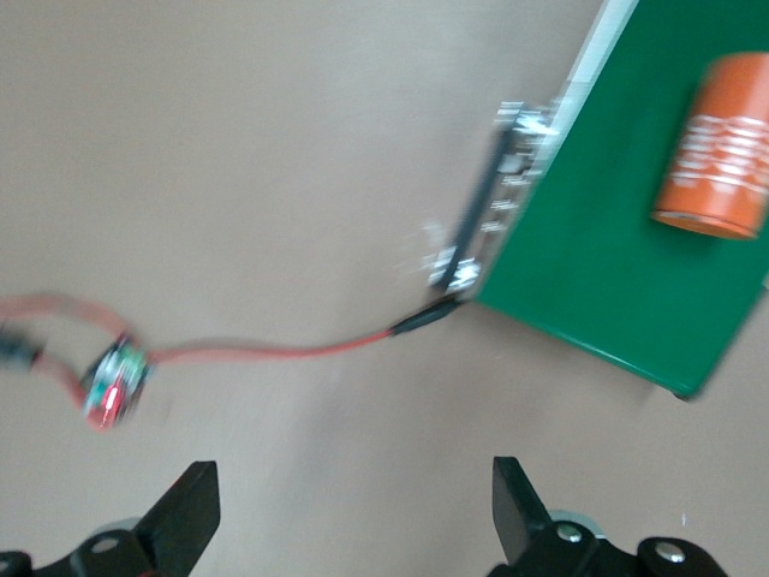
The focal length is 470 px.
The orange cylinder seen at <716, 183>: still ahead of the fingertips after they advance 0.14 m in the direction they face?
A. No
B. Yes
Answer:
A
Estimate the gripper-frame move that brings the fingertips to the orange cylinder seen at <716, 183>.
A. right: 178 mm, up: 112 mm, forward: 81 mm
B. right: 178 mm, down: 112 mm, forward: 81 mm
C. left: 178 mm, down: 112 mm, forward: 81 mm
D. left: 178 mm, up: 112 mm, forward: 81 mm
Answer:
A
